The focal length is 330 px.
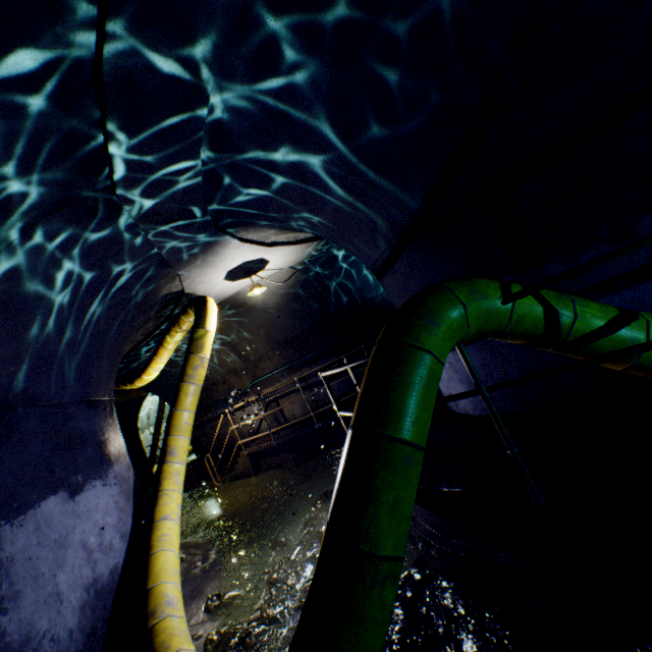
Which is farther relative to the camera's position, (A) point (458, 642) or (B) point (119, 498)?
(B) point (119, 498)

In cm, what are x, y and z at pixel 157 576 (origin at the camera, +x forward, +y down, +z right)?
(357, 274, -185)

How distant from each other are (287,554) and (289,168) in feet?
15.6

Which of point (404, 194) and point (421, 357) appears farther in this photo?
point (404, 194)

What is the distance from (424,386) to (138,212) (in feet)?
12.0

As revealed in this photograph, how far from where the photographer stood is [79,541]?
343 centimetres

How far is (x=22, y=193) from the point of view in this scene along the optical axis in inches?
102

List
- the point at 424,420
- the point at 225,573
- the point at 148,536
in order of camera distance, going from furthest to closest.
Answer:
the point at 225,573
the point at 148,536
the point at 424,420

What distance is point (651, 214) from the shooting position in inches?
101

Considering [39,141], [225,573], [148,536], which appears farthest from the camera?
[225,573]

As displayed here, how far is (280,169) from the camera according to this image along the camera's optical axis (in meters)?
3.66

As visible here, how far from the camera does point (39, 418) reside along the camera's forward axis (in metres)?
3.49

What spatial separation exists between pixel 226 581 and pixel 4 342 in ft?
13.1

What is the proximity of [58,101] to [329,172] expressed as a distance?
2.30 m

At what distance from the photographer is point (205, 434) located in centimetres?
1247

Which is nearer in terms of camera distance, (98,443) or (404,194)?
(404,194)

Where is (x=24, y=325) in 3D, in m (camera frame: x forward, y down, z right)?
(3.29, -0.01, -3.04)

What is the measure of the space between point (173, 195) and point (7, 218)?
1.47 m

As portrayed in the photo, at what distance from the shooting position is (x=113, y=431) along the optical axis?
4.95 metres

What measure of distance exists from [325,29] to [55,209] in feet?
9.22

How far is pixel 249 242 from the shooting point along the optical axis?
18.9 feet

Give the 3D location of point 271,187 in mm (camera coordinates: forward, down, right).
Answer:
(3984, -1687, -666)

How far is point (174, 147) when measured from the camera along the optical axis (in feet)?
10.00
